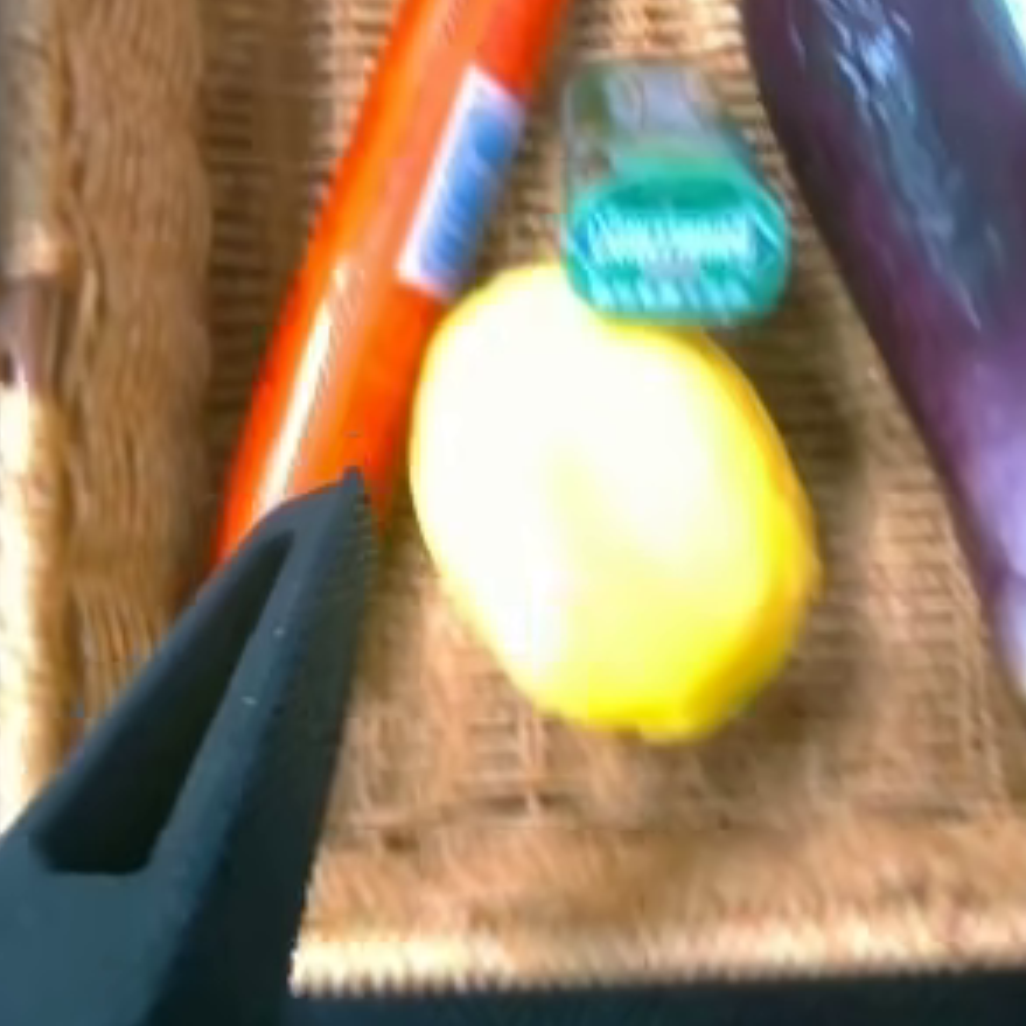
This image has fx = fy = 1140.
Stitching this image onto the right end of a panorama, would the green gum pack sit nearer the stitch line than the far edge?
No
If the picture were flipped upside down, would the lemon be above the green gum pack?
Yes
